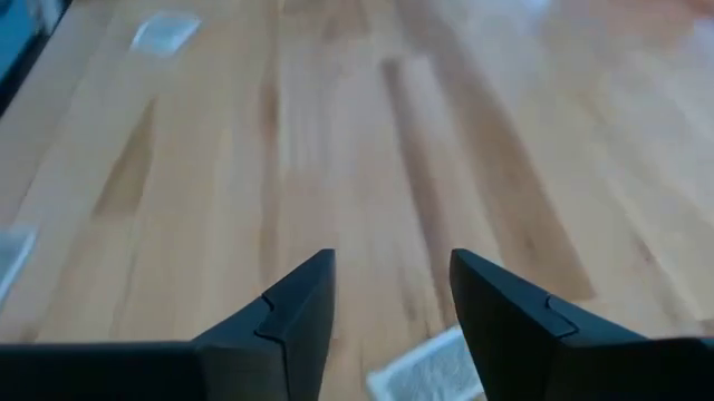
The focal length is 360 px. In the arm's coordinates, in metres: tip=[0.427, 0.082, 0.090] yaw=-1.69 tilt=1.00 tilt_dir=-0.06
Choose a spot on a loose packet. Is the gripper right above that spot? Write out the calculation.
Loose packet: at (430, 373)
Where the gripper would land: (400, 346)
Error right in the picture ≈ 0.014 m
Error up in the picture ≈ -0.012 m
Picture right, in the arm's axes = (cos(yaw), sin(yaw)) = (cos(-1.69), sin(-1.69)) = (-0.119, -0.993)
Picture up, in the arm's axes = (-sin(yaw), cos(yaw)) = (0.993, -0.119)
Move = error right × picture right + error up × picture up = 0.014 × (-0.119, -0.993) + (-0.012) × (0.993, -0.119) = (-0.014, -0.012) m
Target = tip + move = (0.427, 0.082) + (-0.014, -0.012) = (0.413, 0.070) m
Distance to move = √((-0.014)² + (-0.012)²) = 0.018 m
Lined up (within 0.02 m)? 0.018 < 0.02, so yes
